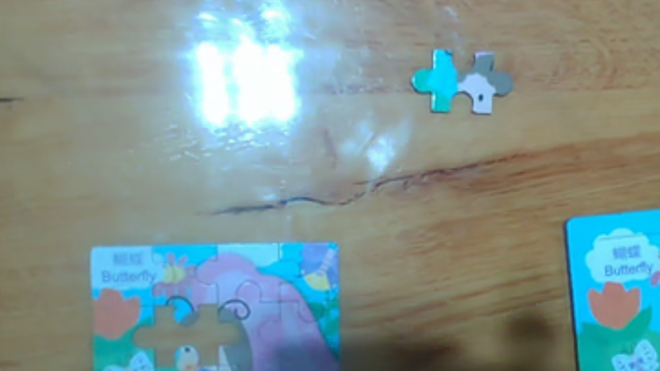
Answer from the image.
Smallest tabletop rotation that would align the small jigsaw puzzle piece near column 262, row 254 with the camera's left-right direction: 0°
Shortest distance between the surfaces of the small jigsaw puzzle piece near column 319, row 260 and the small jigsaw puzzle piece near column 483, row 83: 99 millimetres
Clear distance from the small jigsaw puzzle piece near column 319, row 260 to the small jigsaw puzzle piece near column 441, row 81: 85 millimetres
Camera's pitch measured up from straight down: 4°
